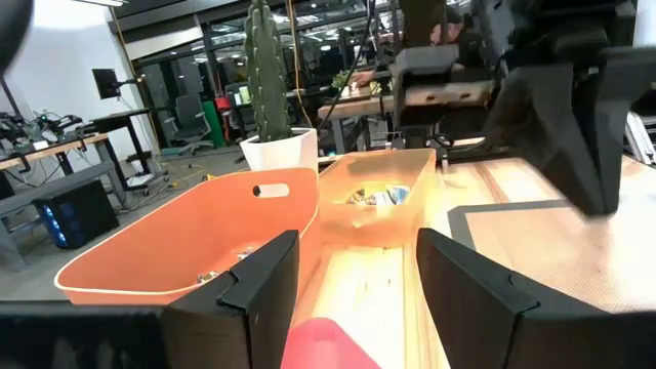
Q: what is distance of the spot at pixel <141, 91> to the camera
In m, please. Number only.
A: 4.55
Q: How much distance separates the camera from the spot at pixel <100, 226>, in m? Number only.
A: 2.95
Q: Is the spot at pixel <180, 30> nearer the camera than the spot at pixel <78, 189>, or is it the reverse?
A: spot at pixel <78, 189>
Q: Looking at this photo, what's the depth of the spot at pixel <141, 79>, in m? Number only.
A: 4.66
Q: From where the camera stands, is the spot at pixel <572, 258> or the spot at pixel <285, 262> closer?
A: spot at pixel <285, 262>
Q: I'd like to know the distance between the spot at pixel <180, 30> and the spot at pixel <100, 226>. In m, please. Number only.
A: 2.94
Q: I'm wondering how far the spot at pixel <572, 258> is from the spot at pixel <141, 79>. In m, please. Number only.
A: 5.45
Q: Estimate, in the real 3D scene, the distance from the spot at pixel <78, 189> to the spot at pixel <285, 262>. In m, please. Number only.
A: 3.47
